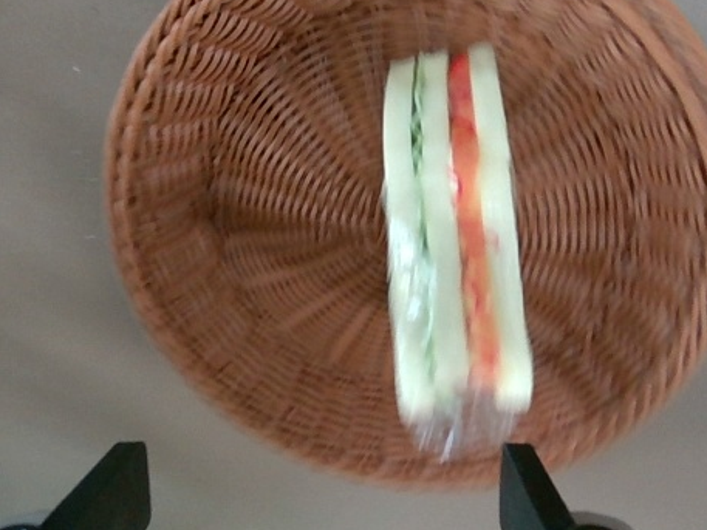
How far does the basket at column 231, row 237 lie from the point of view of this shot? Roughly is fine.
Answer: It's 13 in away.
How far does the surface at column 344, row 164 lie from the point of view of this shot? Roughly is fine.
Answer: It's 12 in away.
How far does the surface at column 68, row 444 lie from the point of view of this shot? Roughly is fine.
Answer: It's 18 in away.
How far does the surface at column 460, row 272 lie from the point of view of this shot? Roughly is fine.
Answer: It's 9 in away.
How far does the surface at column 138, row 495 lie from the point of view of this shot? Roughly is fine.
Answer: It's 6 in away.
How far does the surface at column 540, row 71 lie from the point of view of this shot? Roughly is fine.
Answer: It's 11 in away.
